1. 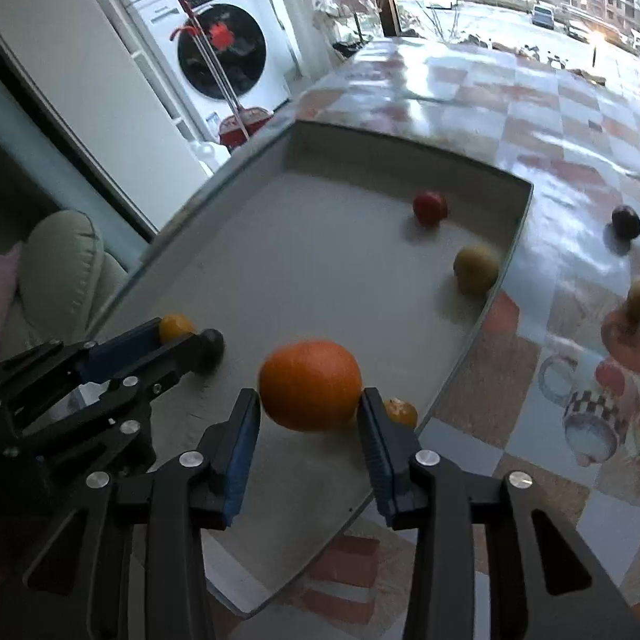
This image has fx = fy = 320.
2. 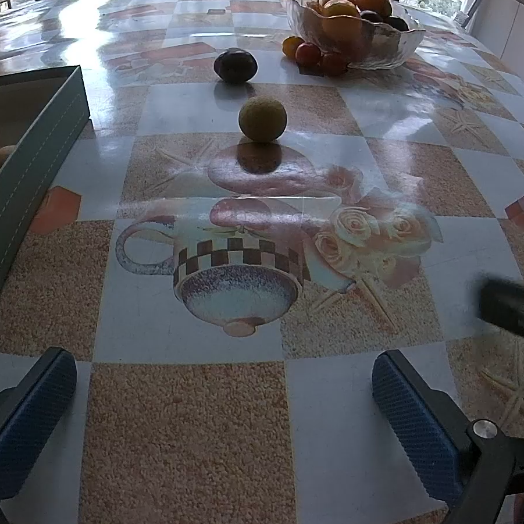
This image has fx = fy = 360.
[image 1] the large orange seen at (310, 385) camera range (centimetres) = 10.5
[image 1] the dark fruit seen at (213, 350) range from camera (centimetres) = 18.0
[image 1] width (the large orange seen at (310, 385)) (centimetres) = 3.7
